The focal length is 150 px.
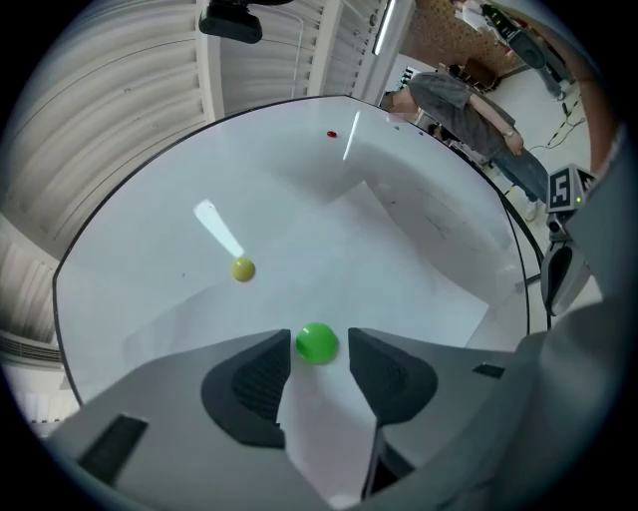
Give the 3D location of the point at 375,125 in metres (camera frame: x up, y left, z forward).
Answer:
(0.389, -0.169, 0.358)

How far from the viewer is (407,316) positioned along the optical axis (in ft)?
0.44

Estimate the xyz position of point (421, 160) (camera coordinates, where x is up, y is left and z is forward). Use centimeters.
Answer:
(23.4, -25.4, 29.8)

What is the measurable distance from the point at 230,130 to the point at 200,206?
0.773ft

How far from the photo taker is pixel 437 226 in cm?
19.9

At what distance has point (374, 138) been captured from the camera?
30.2cm

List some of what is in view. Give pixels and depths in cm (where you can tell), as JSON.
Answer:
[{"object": "person", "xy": [450, 96]}, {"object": "green magnet", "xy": [317, 341], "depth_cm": 10.4}]

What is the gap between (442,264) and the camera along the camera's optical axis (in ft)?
0.56

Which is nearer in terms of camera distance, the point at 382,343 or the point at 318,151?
the point at 382,343

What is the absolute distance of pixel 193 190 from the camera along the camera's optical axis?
16.6cm

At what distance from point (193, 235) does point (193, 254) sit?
0.03 metres

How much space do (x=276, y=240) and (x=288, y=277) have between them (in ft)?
0.14

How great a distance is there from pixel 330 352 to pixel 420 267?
14.0 centimetres

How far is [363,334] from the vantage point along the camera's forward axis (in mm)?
82

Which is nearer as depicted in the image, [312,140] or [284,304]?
[284,304]

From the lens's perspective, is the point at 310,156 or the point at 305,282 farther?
the point at 310,156

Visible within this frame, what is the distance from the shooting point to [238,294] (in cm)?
12.4

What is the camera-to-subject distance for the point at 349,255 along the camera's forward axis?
15.5cm
